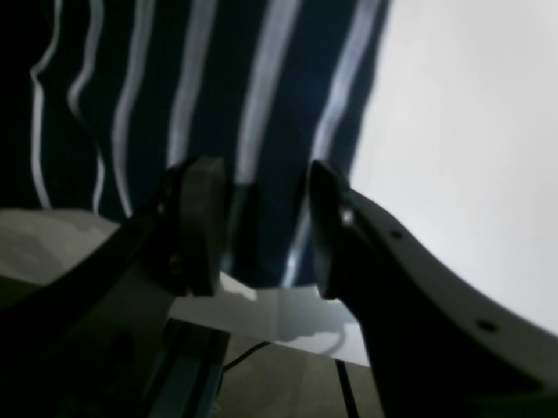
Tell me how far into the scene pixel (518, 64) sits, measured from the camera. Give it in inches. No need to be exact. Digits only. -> 6
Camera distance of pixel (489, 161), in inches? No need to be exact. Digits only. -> 7
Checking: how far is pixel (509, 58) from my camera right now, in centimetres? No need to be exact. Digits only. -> 16
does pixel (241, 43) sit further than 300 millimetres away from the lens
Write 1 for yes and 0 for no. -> 0
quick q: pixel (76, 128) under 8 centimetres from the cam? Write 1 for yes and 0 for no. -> 0
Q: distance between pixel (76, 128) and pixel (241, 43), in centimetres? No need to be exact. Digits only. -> 10
